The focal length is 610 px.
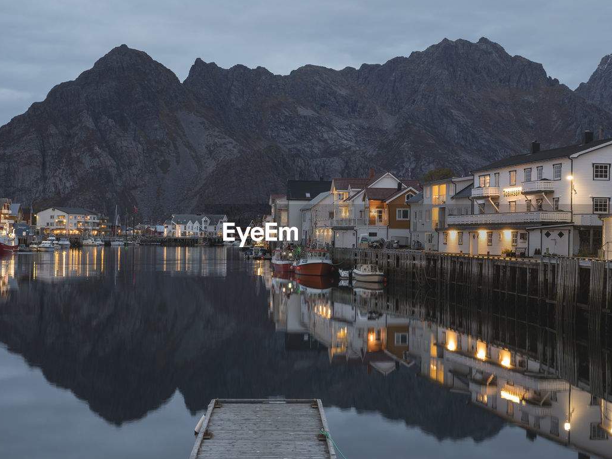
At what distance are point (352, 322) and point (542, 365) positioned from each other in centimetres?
1476

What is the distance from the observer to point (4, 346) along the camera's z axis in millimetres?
29664

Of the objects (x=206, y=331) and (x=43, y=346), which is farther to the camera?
(x=206, y=331)

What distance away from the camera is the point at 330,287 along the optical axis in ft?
203

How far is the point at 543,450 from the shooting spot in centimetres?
1558

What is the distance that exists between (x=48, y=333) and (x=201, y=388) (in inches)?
590

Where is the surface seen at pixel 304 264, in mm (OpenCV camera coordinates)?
(-123, 3944, 68254)

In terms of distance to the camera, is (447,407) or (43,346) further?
(43,346)

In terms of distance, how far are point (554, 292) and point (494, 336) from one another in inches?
261

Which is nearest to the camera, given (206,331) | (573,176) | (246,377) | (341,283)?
(246,377)

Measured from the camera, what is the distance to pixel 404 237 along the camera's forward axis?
7313 cm

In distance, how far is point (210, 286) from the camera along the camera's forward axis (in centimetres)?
6102

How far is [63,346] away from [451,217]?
3655 centimetres

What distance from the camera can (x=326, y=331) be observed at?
35272mm

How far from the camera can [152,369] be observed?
83.3ft

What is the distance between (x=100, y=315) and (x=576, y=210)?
114ft

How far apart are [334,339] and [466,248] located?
26287mm

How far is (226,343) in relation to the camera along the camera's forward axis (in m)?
32.0

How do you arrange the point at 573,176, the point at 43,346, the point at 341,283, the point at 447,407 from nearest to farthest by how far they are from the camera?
the point at 447,407
the point at 43,346
the point at 573,176
the point at 341,283

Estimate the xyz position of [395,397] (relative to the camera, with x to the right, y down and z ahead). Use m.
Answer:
(3.09, 5.77, 20.98)

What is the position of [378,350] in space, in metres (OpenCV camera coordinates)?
(3.51, 5.84, 29.34)

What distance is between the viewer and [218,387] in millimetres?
22554

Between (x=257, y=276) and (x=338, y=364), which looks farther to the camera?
(x=257, y=276)
